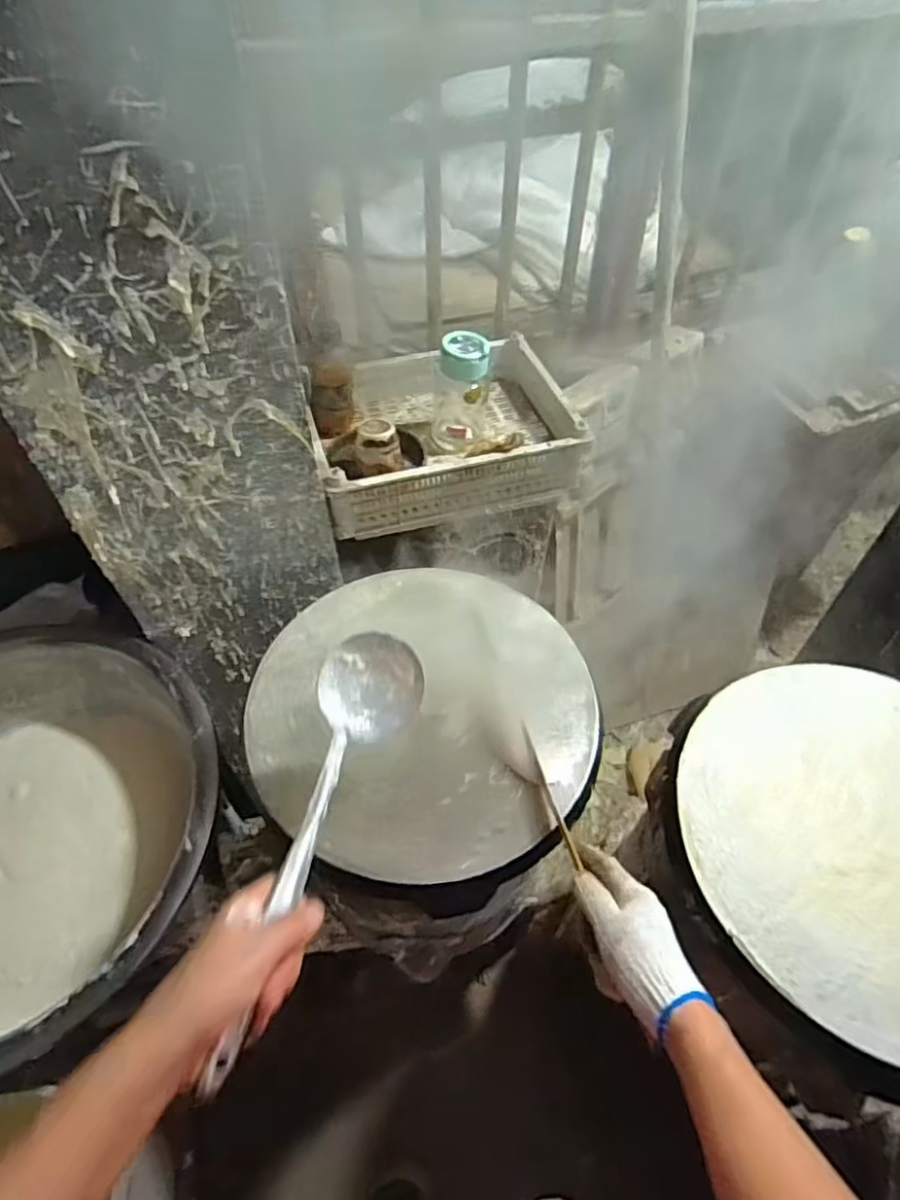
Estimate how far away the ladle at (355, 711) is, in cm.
49.3
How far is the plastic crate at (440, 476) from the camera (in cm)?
93.6
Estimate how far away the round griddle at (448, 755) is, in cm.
70.8
